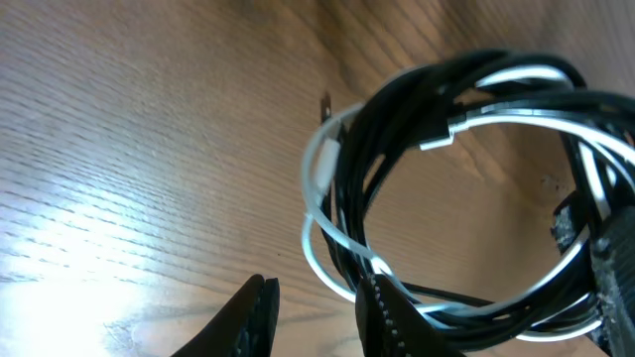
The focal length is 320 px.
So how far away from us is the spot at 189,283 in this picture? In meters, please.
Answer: 0.228 m.
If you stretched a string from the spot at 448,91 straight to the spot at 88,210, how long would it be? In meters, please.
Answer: 0.196 m.
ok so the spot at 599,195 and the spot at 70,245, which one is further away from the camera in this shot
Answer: The spot at 70,245.
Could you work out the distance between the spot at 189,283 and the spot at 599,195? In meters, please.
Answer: 0.233 m.
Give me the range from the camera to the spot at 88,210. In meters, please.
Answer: 0.182 m.
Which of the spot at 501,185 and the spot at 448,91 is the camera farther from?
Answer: The spot at 501,185.
